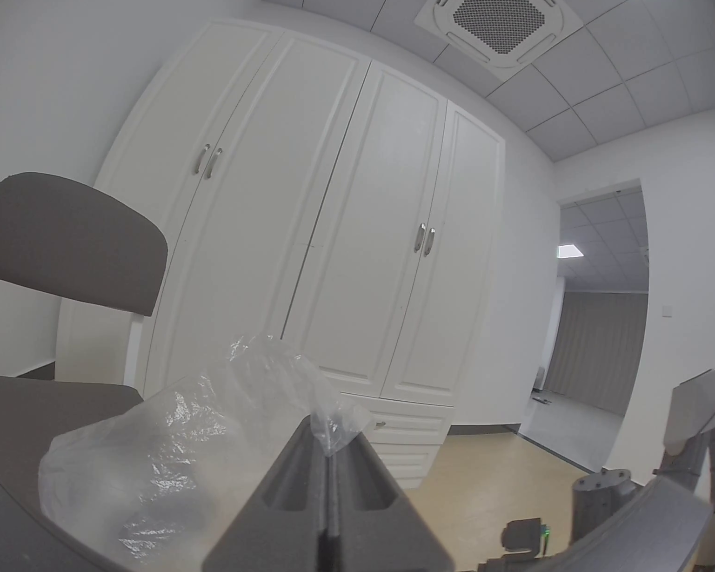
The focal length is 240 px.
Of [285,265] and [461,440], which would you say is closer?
[285,265]

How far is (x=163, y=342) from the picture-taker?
22.95 inches

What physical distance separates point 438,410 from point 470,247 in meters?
0.68

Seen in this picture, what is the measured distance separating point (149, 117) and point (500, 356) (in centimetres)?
254.6

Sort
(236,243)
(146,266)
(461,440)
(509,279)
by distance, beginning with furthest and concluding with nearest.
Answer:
(509,279) > (461,440) > (236,243) > (146,266)

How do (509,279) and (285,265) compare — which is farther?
(509,279)

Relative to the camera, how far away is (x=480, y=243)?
0.99 m

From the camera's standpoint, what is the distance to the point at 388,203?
0.84m

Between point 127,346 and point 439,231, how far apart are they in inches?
40.54

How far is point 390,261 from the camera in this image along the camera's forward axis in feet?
2.76

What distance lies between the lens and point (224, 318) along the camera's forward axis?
0.65 m

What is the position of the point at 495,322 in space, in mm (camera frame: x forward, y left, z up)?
(1760, -1079, -273)

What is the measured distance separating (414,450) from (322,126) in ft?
4.30

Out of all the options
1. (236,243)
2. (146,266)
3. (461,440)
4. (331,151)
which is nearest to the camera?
(146,266)

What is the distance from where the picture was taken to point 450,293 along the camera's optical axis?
0.93 meters

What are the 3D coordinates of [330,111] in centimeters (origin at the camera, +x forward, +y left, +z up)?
(76.5, 8.3, 63.6)

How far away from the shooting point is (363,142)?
0.81 m

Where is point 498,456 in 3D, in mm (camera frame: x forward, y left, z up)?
(1400, -1066, -1209)

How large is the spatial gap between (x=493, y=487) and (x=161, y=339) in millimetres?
1718

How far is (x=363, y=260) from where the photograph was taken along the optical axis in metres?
0.81

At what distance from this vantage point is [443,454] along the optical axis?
1.31 metres

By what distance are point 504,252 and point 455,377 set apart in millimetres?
1305
